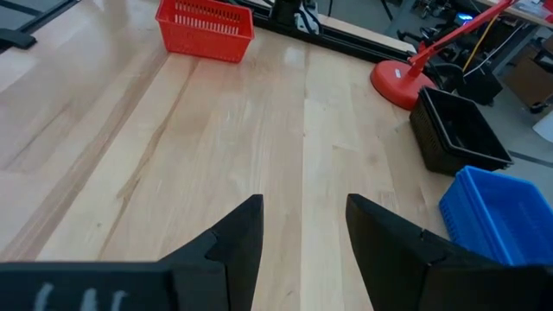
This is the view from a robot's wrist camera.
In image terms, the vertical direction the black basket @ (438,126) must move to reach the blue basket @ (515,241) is down.
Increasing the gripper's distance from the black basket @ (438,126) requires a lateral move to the left.
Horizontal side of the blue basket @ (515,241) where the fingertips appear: left
